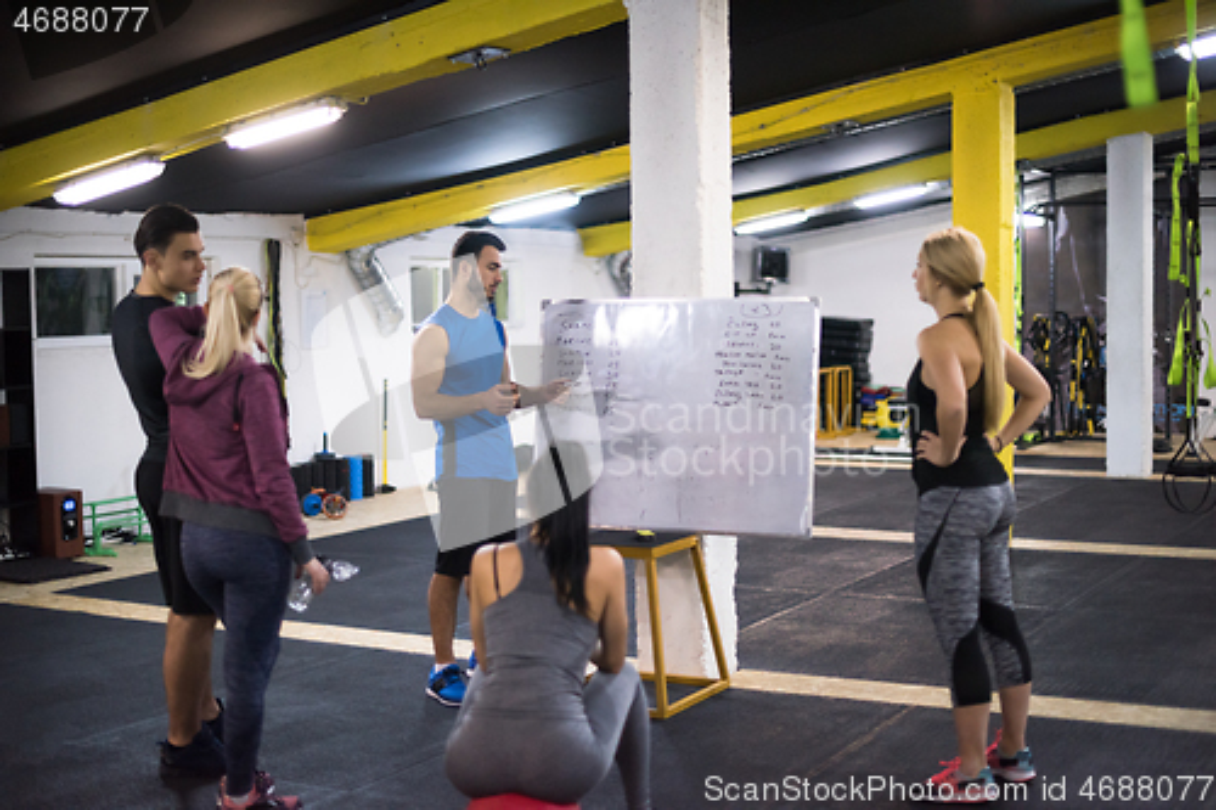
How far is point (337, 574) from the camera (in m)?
2.864
